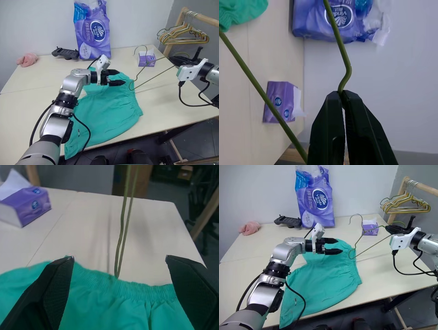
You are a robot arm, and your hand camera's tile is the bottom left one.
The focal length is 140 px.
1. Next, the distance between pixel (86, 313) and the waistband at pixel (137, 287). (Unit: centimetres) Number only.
9.0
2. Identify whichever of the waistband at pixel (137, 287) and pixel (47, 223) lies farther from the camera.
pixel (47, 223)
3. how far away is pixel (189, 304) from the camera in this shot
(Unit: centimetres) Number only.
7.6
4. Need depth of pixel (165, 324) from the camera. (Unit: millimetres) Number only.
181
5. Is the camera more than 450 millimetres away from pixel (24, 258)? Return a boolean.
False
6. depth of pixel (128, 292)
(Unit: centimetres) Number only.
21.6
